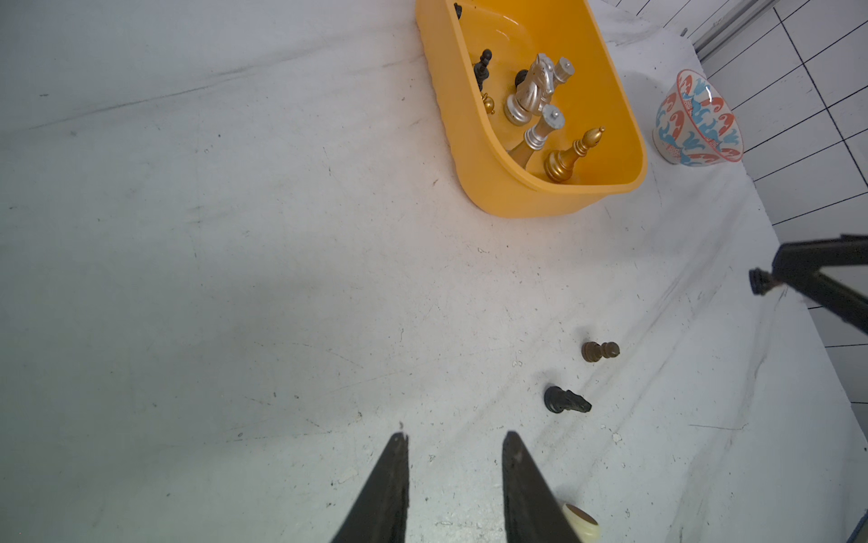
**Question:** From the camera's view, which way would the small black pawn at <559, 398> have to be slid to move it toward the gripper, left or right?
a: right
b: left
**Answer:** b

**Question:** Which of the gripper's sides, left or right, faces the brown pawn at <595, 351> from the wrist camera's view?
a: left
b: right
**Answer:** b

